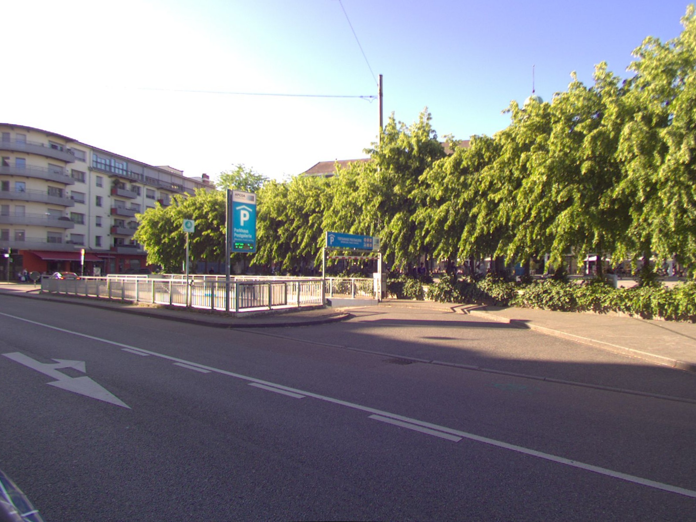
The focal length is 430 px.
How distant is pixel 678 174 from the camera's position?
35.3 feet

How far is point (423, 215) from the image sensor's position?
57.7 feet

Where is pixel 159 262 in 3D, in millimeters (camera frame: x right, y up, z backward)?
(-16095, -73, -36720)

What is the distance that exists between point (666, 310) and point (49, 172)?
64223mm

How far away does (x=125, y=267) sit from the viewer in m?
66.4

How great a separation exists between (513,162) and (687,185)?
17.8 feet

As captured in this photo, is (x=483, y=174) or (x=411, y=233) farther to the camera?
(x=411, y=233)

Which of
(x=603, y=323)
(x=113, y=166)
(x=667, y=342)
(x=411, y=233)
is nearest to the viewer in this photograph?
(x=667, y=342)

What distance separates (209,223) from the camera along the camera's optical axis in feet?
108

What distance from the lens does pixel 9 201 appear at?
49.7 meters

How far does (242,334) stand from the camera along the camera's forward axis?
1089cm

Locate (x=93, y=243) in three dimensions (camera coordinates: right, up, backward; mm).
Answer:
(-36003, 2407, -60599)

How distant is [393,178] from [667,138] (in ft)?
36.2

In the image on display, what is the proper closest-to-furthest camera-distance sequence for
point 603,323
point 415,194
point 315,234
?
point 603,323 < point 415,194 < point 315,234

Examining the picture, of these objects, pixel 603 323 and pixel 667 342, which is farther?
pixel 603 323

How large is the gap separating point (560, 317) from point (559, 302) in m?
1.70

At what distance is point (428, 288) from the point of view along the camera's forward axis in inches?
776

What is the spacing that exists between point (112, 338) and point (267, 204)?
1959 centimetres

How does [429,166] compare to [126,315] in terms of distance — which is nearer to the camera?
[126,315]

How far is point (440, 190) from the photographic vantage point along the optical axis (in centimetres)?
1728

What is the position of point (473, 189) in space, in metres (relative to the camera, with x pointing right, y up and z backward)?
(4.65, 2.56, -16.22)

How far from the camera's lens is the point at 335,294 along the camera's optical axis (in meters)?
25.6

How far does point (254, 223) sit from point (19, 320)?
7.49m
